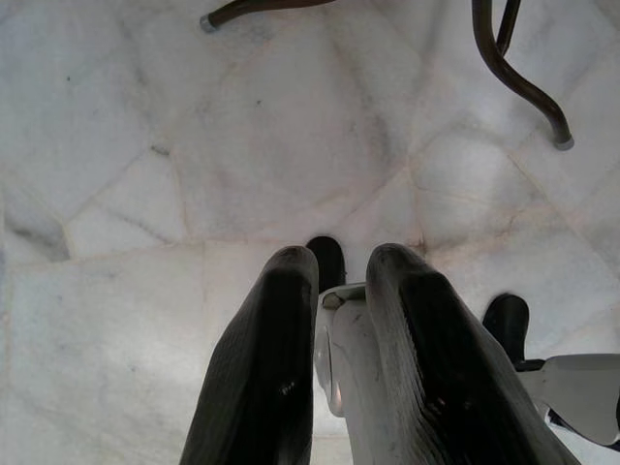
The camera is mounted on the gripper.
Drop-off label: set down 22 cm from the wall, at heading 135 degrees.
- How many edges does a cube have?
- Twelve
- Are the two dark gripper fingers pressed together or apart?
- Slightly apart
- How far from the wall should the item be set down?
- It should be set down 22 cm from the wall.
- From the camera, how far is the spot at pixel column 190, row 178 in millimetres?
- About 651 millimeters.
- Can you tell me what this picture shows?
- A gripper with two dark fingers points down at a pale marble floor, with curved brown metal legs at the top and two dark rounded shapes lower down.
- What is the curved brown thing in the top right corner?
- A metal furniture leg
